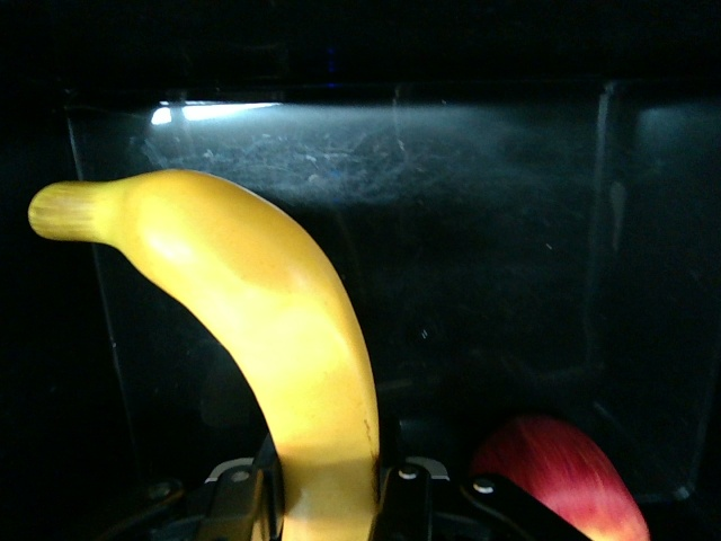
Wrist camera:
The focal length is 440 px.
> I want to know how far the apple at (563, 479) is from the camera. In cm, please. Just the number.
17.9
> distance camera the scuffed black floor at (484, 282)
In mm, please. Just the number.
203
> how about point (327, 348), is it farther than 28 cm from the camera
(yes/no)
no
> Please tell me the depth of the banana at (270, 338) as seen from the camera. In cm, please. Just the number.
11.3
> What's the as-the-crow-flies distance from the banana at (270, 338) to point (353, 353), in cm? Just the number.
2.2
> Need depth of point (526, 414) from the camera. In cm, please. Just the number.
22.1
